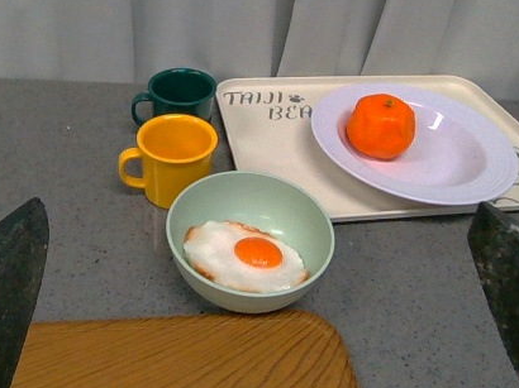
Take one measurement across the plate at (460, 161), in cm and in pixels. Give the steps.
True size ≈ 22.5 cm
Edges: (312, 116), (516, 171)
Size in the image = √((516 − 312)² + (171 − 116)²) = 211 px
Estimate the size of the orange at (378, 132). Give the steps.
True size ≈ 7.2 cm
Edges: (367, 155), (396, 98)
Size in the image = √((396 − 367)² + (155 − 98)²) = 64 px
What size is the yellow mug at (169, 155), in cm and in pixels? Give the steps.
True size ≈ 9.1 cm
Edges: (144, 192), (198, 117)
Size in the image = √((198 − 144)² + (192 − 117)²) = 92 px
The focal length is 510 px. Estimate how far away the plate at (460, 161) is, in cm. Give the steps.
Depth = focal length × true size / size in the image = 510 × 22.5 / 211 = 54.4 cm
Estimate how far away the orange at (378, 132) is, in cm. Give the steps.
Depth = focal length × true size / size in the image = 510 × 7.2 / 64 = 57.4 cm
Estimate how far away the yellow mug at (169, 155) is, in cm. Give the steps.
Depth = focal length × true size / size in the image = 510 × 9.1 / 92 = 50.4 cm
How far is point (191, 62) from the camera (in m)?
0.684
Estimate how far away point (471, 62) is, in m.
0.696
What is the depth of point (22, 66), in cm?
69.0
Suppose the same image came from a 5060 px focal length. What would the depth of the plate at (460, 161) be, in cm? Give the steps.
Depth = focal length × true size / size in the image = 5060 × 22.5 / 211 = 539.6 cm
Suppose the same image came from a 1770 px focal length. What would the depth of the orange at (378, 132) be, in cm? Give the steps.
Depth = focal length × true size / size in the image = 1770 × 7.2 / 64 = 199.1 cm
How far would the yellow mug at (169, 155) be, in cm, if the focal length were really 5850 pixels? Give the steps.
Depth = focal length × true size / size in the image = 5850 × 9.1 / 92 = 578.6 cm
